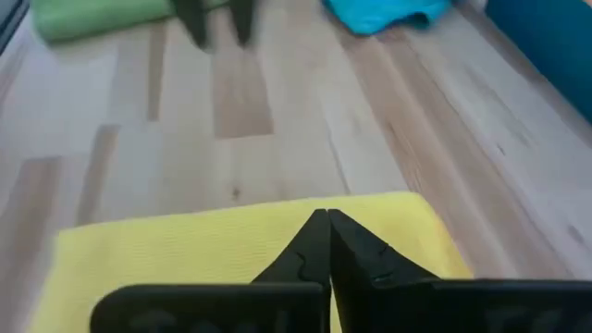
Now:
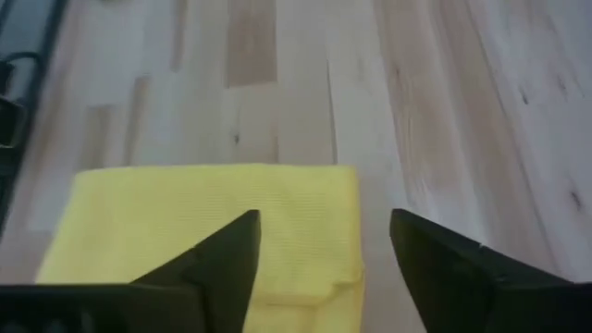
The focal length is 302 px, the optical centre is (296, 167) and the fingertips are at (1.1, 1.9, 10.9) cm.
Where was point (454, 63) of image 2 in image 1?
[438, 123]
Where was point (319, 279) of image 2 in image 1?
out of view
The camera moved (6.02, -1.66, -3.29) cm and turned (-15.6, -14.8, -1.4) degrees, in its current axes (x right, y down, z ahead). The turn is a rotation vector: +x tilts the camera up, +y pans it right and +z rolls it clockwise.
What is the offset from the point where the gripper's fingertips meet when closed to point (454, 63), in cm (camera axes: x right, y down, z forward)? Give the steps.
Same point in image 1: (438, 123)
Lens distortion: small
With the camera's turn undone = (438, 123) rotated by (15.6, 14.8, 1.4) degrees = (572, 20)
Disparity in x = 572 - 454 = 118 px
Pixels from centre = 572 - 296 = 276 px
Depth = (focal length × move right - pixels from centre × move ahead) / disparity = (302 × 6.02 - 276 × (-3.29)) / 118 = (1818.04 - (-908.04)) / 118 = 2726.08 / 118 = 23.1 cm
Right of the camera ≈ 12.2 cm
Down from the camera ≈ -8.1 cm
Offset = (right, down, depth) - fingertips = (12.2, -8.1, 23.1) - (1.1, 1.9, 10.9) = (11.1, -10.0, 12.2) cm
Between the fingers? no
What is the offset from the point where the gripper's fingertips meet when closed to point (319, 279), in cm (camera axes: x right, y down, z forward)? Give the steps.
Same point in image 1: out of view, so can't triangulate
Estimated depth ≈ 17.5 cm
Right of the camera = (x - centre x) × depth / focal length = (319 - 296) × 17.5 / 302 = 1.3 cm
Down from the camera = (y - centre y) × depth / focal length = (279 - 167) × 17.5 / 302 = 6.5 cm
Offset = (right, down, depth) - fingertips = (1.3, 6.5, 17.5) - (1.1, 1.9, 10.9) = (0.2, 4.6, 6.6) cm
Between the fingers? no
